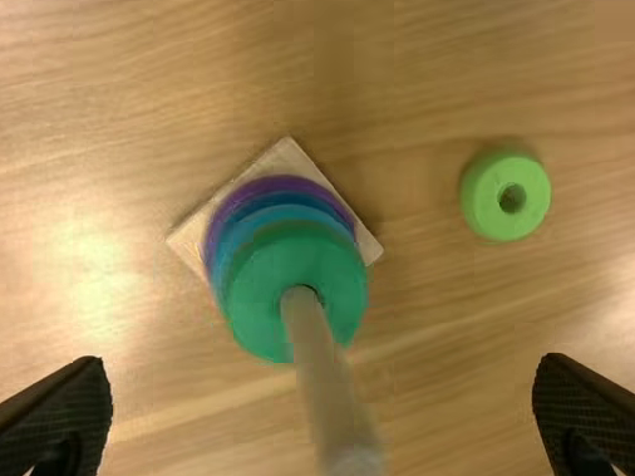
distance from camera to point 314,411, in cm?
11.6 cm
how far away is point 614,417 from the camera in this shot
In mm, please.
67 mm
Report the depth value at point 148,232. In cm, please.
26.6 cm
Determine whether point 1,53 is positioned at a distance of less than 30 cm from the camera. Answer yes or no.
Yes
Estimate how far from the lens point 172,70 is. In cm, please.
24.6 cm
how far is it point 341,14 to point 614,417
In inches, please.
9.3 in
